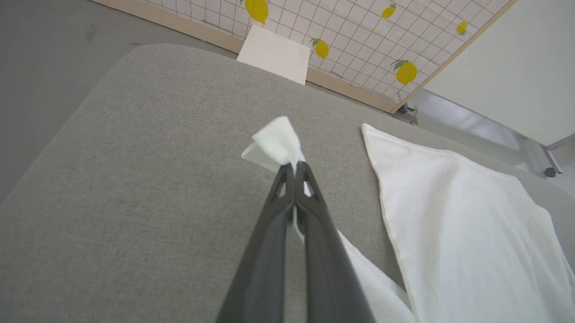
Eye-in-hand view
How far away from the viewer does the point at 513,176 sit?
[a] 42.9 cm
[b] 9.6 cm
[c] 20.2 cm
a
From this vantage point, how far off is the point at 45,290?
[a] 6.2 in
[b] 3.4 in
a
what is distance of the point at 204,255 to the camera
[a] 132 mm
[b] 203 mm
b
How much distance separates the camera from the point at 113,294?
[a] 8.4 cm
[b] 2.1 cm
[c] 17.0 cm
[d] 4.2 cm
c
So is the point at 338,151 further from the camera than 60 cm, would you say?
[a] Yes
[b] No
b
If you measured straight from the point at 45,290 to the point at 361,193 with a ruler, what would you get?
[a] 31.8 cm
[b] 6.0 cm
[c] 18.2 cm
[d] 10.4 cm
a
